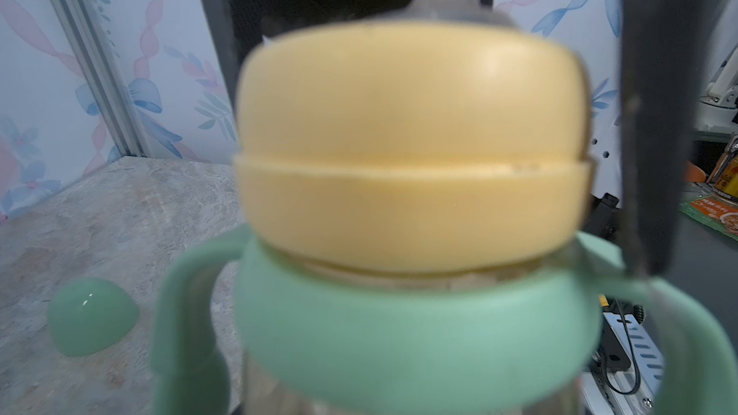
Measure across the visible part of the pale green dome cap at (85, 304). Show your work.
Real span ~ 6.6 cm
Edges: (74, 280), (107, 347)
Span in pixels = sqrt((107 - 74)**2 + (347 - 280)**2) = 75 px
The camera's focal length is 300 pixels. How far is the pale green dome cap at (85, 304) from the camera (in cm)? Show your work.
Distance from the camera = focal length * real span / span in pixels = 300 * 6.6 / 75 = 26.4 cm
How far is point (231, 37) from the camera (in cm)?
8.1
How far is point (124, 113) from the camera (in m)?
0.58
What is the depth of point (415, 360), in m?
0.05
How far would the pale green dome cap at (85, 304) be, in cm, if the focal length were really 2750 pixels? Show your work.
Distance from the camera = focal length * real span / span in pixels = 2750 * 6.6 / 75 = 242.0 cm
